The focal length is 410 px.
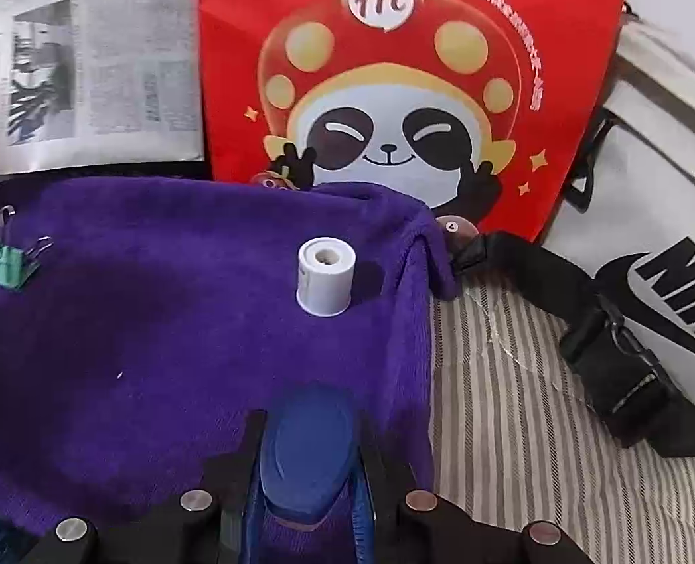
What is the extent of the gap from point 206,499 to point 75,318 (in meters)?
0.181

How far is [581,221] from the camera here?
230 mm

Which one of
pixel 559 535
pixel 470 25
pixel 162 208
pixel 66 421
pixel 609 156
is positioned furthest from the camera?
pixel 162 208

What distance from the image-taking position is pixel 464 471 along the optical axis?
16.6cm

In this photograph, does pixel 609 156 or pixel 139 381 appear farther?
pixel 609 156

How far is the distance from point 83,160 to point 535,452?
327 millimetres

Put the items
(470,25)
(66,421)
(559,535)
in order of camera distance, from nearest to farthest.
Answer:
(559,535) < (66,421) < (470,25)

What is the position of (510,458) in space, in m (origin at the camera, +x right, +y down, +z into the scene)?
(0.080, 0.083, 0.173)

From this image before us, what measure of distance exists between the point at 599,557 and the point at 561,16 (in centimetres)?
26.7

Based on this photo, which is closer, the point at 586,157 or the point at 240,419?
the point at 240,419

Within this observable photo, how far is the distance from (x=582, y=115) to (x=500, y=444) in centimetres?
18.4

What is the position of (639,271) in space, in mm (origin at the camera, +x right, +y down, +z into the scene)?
(176, -11, 200)

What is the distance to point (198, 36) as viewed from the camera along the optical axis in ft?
0.648

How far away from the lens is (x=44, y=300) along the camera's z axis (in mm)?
201

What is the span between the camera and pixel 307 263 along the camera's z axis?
202mm

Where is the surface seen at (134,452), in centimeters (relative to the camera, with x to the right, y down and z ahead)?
(-9.2, 7.3, 14.9)

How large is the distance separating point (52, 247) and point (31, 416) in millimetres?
135

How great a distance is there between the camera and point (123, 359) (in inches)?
7.16

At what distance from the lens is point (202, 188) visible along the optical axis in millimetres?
239

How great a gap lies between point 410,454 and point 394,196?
147 mm

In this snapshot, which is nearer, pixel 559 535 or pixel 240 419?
pixel 559 535

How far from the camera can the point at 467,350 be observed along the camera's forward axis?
218 mm

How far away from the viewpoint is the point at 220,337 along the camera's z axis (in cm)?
19.9
